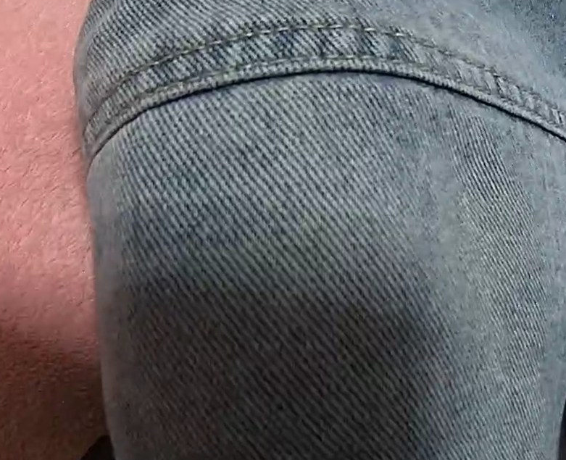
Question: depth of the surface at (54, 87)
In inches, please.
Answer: 4.7 inches

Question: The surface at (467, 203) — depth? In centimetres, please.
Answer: 8.5 centimetres

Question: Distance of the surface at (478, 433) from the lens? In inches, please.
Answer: 2.9 inches

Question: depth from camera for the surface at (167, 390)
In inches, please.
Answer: 2.7 inches

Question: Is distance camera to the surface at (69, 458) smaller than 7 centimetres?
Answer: no

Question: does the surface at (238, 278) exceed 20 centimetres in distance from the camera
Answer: no

